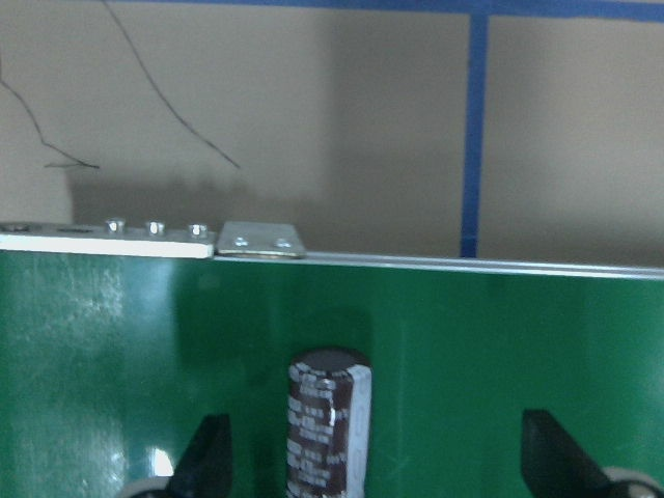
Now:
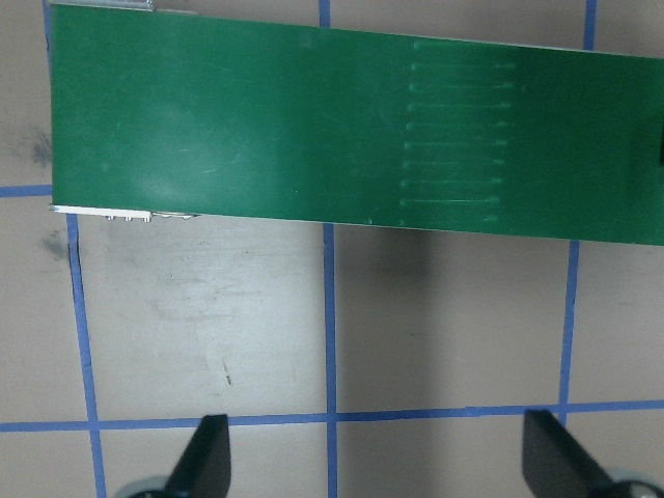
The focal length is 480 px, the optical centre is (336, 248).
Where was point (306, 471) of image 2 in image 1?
out of view
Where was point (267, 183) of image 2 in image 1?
out of view
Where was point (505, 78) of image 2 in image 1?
out of view
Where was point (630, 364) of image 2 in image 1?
out of view
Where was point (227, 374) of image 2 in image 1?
out of view
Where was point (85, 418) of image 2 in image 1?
out of view
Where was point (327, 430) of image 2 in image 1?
out of view
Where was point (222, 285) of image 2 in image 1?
out of view
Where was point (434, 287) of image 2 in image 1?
out of view
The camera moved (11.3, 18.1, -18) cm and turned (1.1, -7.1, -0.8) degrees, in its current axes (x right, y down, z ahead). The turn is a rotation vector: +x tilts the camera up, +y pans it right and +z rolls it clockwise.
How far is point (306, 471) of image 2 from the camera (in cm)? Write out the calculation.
Match in image 1: out of view, so can't triangulate
Depth by eye ≈ 50.0 cm
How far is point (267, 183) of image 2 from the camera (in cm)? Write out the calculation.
Match in image 1: out of view, so can't triangulate
Depth by eye ≈ 37.8 cm
